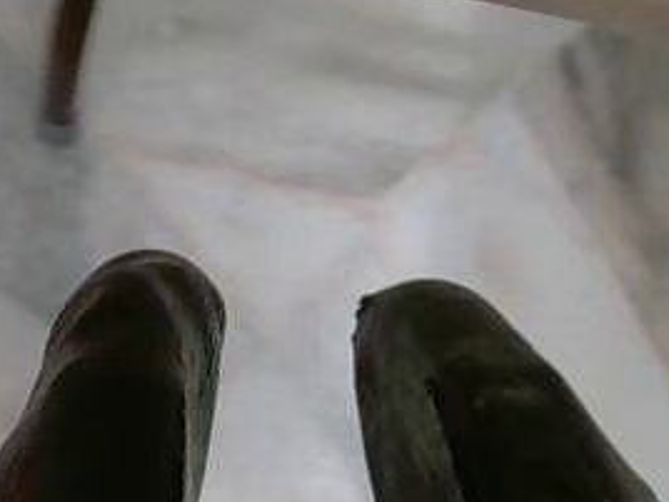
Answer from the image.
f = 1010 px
Operator: Distance of pixel (665, 308) from the lens? Report lengths in millimetres. Return JSON.
Robot: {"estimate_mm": 660}
Operator: Would you say pixel (33, 173) lies more than 300 mm from where the camera is? Return JSON.
Robot: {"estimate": true}
Operator: Guess how far pixel (458, 218) is from the lens. Report lengths in millimetres. Return JSON.
Robot: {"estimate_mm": 636}
Operator: Give an estimate of the distance between pixel (665, 308) and pixel (458, 218). Report lengths in millimetres. Return JSON.
Robot: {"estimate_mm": 146}
